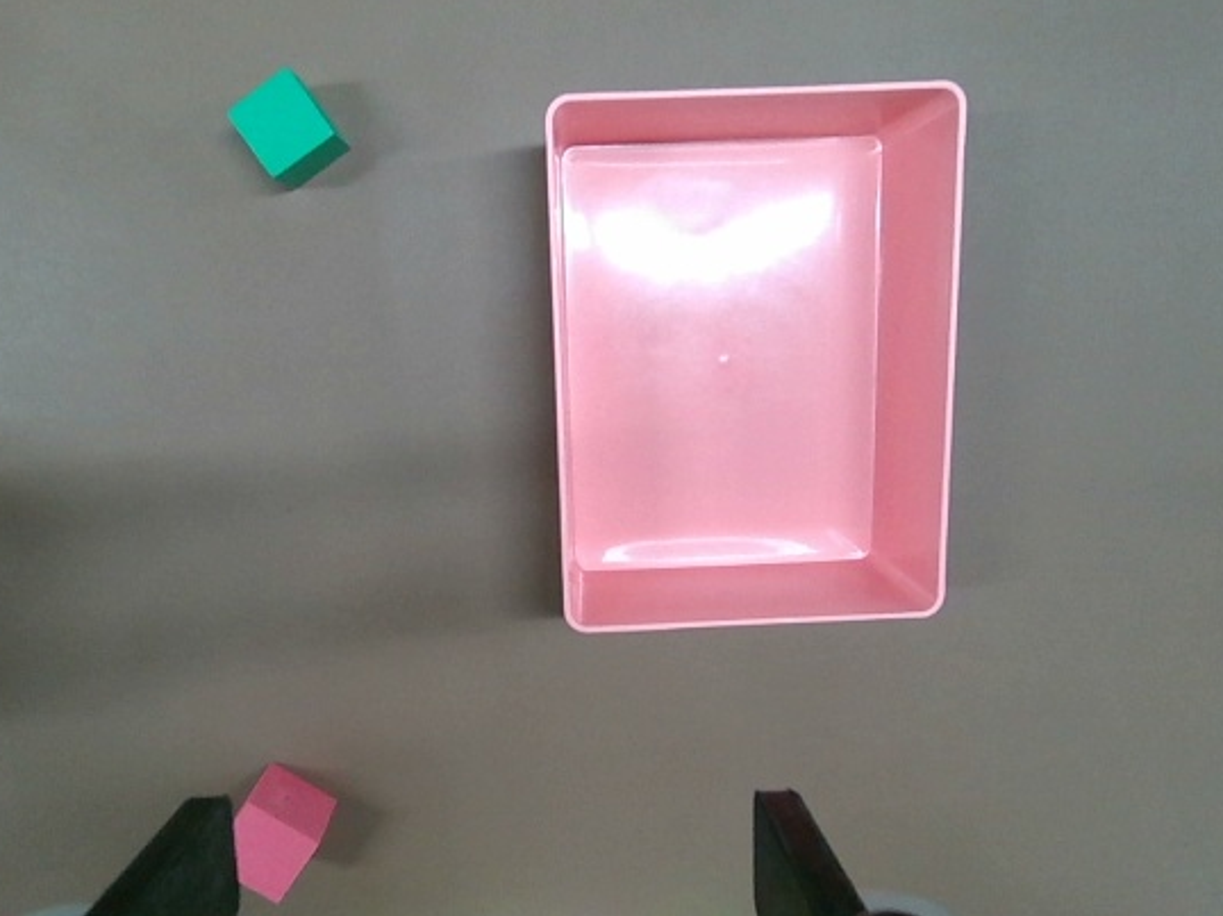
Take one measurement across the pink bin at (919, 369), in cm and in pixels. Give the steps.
Actual size ≈ 32.6 cm
Edge pixels: (754, 91), (771, 620)
Apparent size = sqrt((771 - 754)^2 + (620 - 91)^2) = 529 px
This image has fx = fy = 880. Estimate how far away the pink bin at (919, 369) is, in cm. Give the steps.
Depth = focal length * actual size / apparent size = 880 * 32.6 / 529 = 54.2 cm
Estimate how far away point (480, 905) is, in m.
0.71
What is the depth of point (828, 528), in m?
0.65
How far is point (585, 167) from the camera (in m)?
0.59
